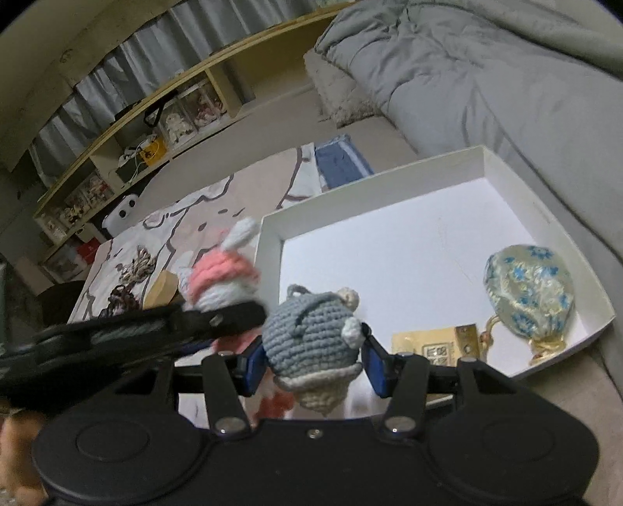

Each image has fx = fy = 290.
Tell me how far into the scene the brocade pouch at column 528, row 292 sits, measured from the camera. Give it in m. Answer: 0.196
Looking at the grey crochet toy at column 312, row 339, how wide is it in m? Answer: 0.039
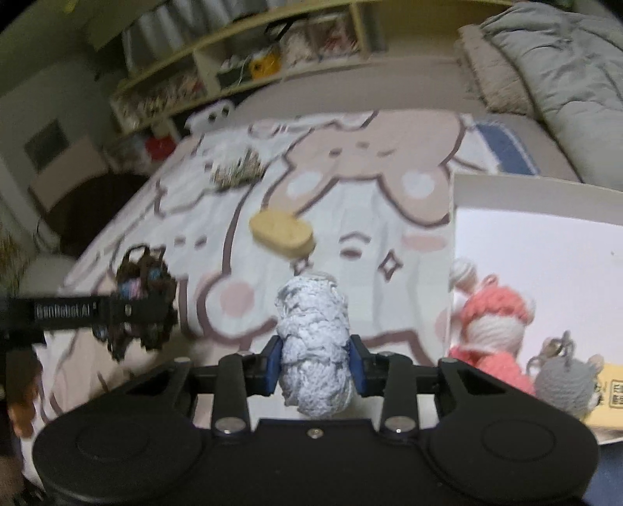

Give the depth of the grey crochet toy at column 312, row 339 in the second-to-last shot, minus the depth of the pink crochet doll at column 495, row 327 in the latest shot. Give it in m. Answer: -0.061
